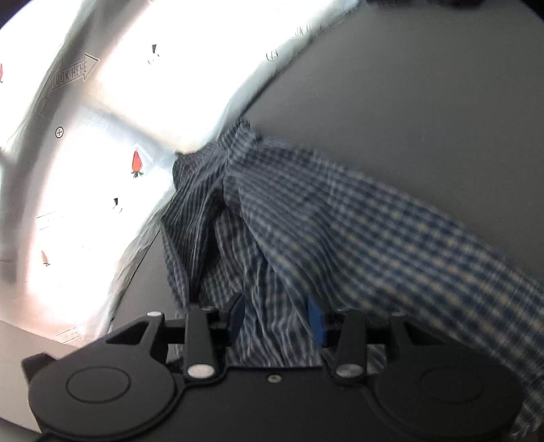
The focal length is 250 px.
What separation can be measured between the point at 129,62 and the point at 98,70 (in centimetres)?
8.1

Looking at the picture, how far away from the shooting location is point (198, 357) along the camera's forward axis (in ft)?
0.21

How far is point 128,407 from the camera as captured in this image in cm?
3.9

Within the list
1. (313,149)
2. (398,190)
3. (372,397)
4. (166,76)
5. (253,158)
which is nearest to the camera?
(372,397)

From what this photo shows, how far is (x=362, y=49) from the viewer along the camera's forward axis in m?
0.34

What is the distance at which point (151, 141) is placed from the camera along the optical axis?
0.55 metres

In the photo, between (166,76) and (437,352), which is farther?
(166,76)

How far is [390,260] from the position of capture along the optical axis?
6.76 inches

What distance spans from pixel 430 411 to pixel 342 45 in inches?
22.42

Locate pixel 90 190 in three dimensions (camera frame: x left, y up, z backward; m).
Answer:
(0.505, 0.127, -0.545)

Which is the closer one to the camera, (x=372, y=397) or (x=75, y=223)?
(x=372, y=397)

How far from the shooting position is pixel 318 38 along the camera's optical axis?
496 millimetres

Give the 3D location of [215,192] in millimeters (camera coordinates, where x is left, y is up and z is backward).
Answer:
(85, 62, -340)

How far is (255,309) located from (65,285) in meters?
0.86

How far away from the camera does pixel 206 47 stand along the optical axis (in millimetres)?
455

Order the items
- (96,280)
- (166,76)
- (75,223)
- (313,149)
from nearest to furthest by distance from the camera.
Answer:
1. (313,149)
2. (166,76)
3. (75,223)
4. (96,280)

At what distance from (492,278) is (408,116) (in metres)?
0.19

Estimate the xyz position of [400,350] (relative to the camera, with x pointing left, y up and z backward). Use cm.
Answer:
(-3.6, -3.3, -6.3)

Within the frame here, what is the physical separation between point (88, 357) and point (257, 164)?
31.3cm

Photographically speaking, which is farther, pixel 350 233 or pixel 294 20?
pixel 294 20

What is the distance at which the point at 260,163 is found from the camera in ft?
1.09

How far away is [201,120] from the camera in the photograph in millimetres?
568

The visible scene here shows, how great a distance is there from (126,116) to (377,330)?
2.134 feet
